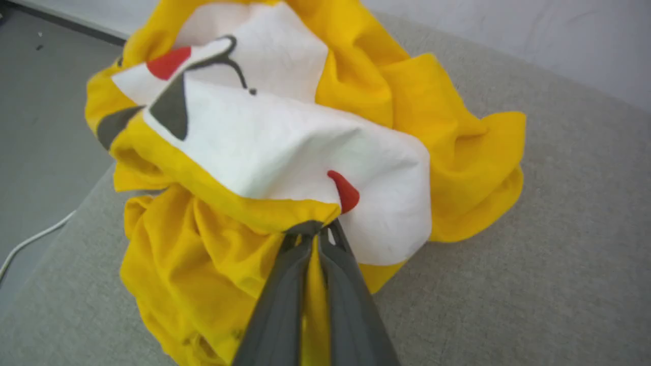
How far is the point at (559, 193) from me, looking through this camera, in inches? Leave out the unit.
6.8
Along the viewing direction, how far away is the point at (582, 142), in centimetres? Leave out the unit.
19.5
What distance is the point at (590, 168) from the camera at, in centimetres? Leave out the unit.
18.5
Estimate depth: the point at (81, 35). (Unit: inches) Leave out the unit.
32.6
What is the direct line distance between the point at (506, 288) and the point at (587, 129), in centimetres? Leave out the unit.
16.8
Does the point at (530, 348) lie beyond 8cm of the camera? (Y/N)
Y
